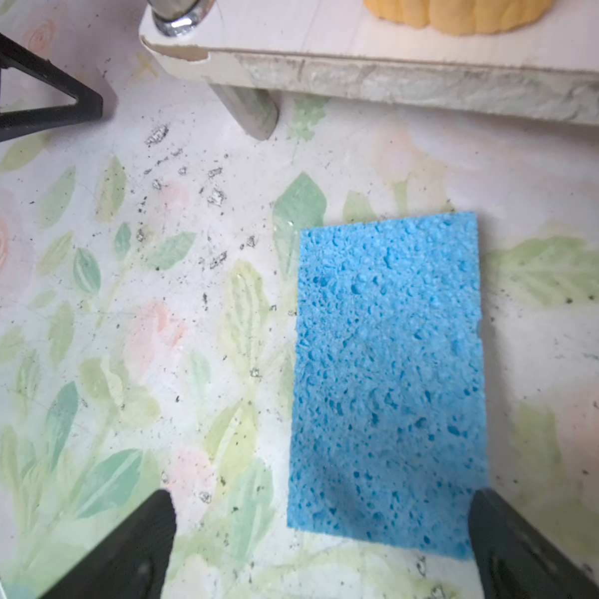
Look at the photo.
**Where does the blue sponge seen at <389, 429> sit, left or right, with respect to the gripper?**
right

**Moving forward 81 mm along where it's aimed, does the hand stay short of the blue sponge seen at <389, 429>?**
no

